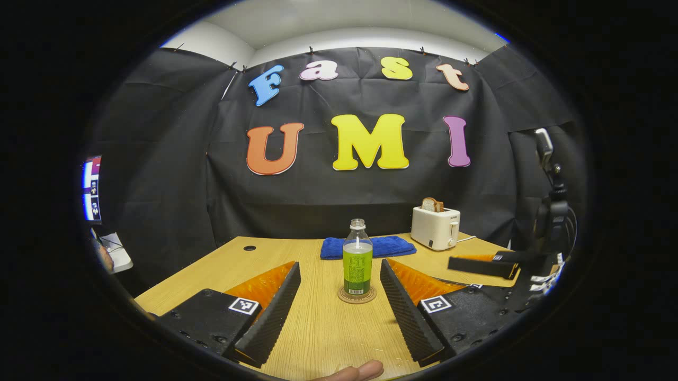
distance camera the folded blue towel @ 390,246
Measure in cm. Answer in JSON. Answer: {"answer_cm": 53.9}
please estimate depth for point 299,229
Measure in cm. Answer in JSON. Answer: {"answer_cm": 69.9}
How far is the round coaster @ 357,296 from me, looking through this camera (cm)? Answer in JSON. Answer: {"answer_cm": 27.9}
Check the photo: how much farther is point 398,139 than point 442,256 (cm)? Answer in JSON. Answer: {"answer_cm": 24.2}
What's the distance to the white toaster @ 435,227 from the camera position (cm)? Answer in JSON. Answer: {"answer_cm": 49.2}
